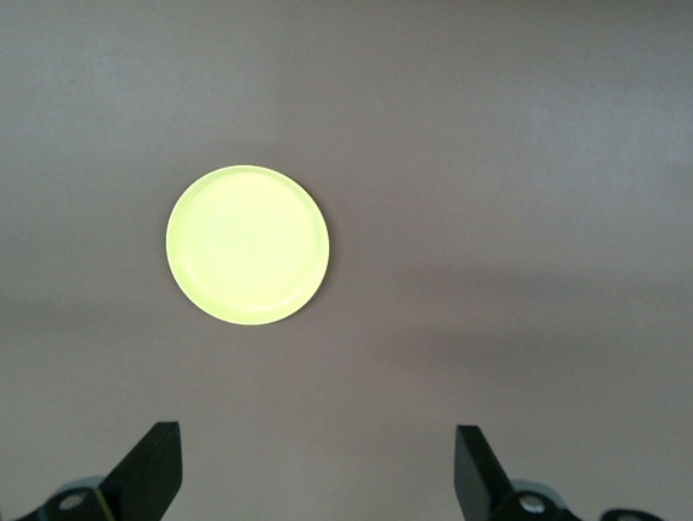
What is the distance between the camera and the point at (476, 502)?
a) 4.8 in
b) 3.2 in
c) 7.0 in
a
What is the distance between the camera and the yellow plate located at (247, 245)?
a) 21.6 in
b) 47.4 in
a
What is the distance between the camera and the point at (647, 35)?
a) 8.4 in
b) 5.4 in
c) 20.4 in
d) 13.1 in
c
